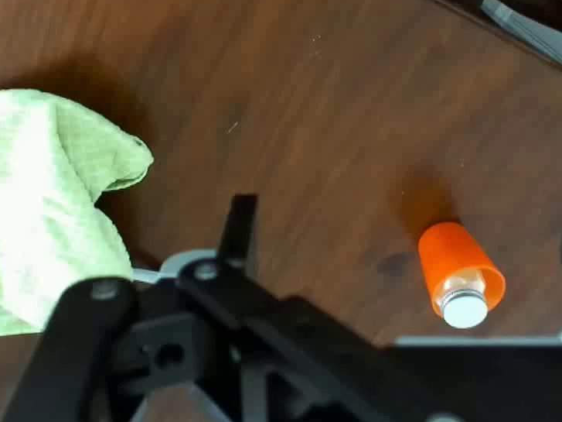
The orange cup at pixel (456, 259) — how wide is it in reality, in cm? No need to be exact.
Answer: Approximately 7 centimeters.
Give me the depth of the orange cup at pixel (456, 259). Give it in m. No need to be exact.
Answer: About 0.58 meters.
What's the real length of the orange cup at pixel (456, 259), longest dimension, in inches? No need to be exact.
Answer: Approximately 4 inches.
